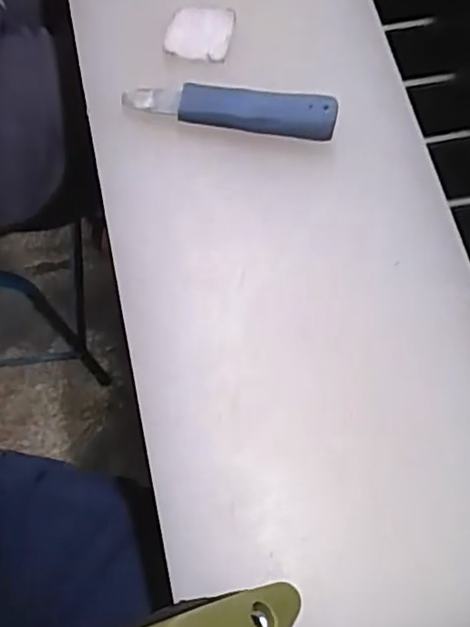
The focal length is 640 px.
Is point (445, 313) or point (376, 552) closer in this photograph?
point (376, 552)

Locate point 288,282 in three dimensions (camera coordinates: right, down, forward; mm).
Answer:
(35, -18, 446)

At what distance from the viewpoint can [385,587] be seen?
1.182 ft

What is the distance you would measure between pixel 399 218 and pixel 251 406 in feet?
0.584

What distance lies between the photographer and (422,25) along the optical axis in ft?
2.106

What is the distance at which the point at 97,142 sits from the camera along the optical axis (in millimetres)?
502

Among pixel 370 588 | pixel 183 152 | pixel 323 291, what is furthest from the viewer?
pixel 183 152

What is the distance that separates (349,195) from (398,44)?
256mm

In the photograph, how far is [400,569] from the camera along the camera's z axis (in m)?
0.365

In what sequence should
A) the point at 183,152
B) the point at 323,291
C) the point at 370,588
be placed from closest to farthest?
the point at 370,588, the point at 323,291, the point at 183,152

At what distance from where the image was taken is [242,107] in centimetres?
48.8

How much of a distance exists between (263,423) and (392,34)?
0.420m

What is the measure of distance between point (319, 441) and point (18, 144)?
1.657 feet

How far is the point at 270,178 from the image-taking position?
480mm

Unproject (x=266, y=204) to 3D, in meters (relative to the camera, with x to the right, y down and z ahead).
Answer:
(0.021, -0.073, 0.466)

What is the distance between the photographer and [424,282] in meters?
0.457

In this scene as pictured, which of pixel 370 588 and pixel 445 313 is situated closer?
pixel 370 588

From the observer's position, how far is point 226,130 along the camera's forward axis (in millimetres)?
494

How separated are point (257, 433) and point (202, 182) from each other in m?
0.189

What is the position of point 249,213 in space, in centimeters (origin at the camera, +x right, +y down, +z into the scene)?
(0.9, -6.6, 46.2)

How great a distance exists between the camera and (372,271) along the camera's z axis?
0.454 meters

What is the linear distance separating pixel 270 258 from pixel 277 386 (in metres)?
0.091
